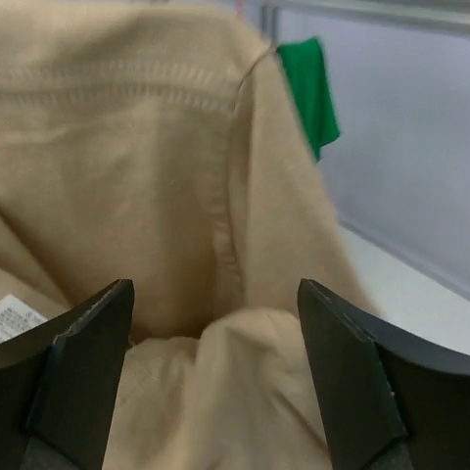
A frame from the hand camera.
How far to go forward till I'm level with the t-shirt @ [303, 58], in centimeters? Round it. That'd be 41 centimeters.
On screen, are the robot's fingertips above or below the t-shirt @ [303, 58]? The robot's fingertips appear below the t-shirt @ [303, 58] in the picture.
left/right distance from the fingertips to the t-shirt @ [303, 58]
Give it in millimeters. Just about 111 millimeters right.
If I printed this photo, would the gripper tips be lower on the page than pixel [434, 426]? No.
